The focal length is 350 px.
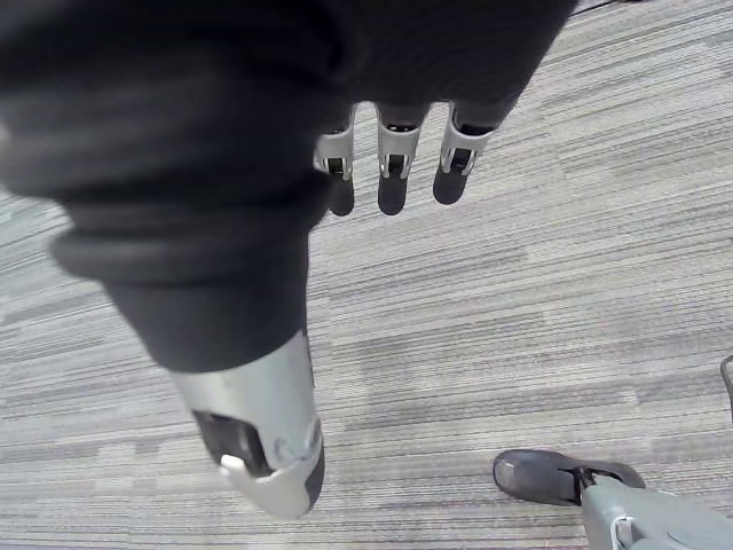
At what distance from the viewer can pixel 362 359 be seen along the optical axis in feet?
2.058

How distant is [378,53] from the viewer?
0.049 metres

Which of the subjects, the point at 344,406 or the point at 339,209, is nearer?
the point at 339,209

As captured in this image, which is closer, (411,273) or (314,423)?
(314,423)

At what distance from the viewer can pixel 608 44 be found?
646 millimetres

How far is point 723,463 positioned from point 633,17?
76.8cm

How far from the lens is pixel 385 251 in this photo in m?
0.675

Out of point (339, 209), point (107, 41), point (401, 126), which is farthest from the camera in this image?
point (339, 209)

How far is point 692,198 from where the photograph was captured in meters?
0.527

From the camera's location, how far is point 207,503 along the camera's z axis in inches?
25.70

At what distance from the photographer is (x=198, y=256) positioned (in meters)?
0.047

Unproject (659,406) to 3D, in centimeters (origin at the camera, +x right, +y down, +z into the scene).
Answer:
(41.3, 16.3, 46.8)

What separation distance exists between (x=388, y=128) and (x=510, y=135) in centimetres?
64.2

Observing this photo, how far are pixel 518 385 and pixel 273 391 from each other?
0.554 metres

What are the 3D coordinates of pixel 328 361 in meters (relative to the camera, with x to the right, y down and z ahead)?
(-0.053, 0.140, 0.649)

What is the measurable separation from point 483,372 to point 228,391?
55.5cm

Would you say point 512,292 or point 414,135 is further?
point 512,292

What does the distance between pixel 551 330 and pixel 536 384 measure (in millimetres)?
87

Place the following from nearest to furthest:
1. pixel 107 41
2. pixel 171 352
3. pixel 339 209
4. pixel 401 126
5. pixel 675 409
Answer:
pixel 107 41 → pixel 171 352 → pixel 401 126 → pixel 339 209 → pixel 675 409

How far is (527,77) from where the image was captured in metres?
0.065

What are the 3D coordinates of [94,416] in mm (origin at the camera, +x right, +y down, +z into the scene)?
(-635, 315, 838)

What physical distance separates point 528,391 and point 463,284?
7.69 inches

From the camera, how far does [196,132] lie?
39mm
